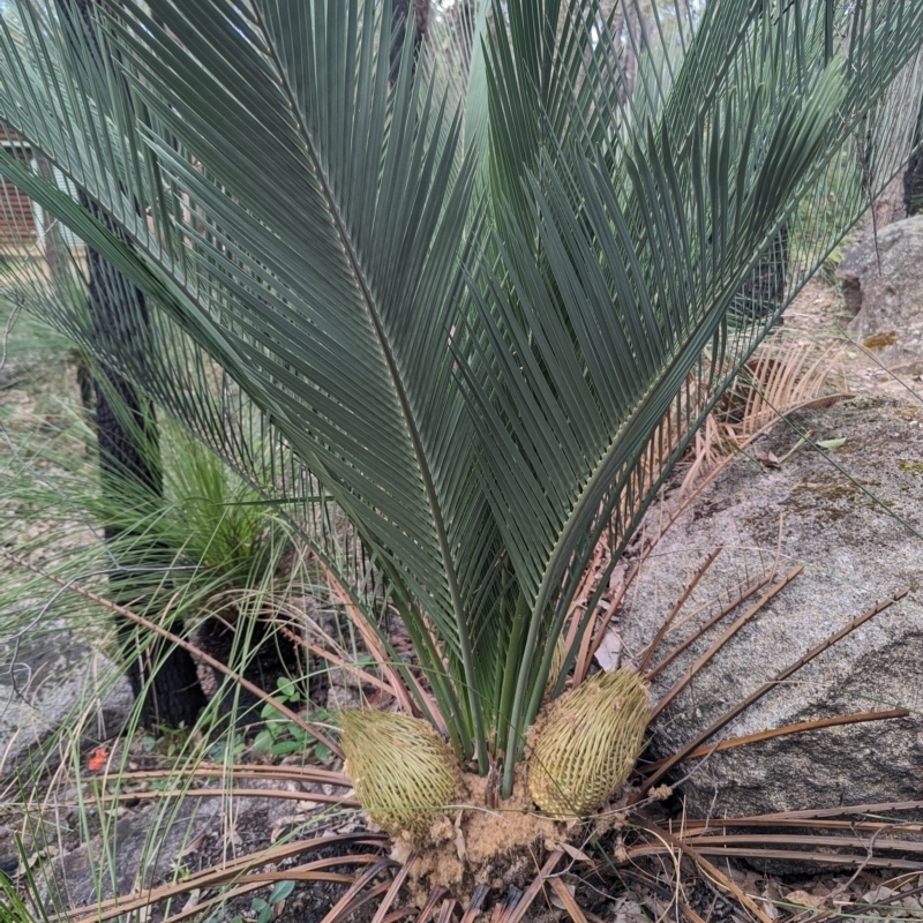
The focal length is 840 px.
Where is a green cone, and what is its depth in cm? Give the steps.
Location: (587, 743)
Opposite edges: (543, 810), (635, 673)
Span in the image = sqrt((635 - 543)^2 + (810 - 673)^2) = 165 px
Physical span: about 28.0 cm
Distance from the camera = focal length * physical span / span in the image = 840 * 28.0 / 165 = 142.5 cm
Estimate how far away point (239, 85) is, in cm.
90.3
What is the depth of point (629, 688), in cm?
145.3
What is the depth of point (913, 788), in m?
1.533
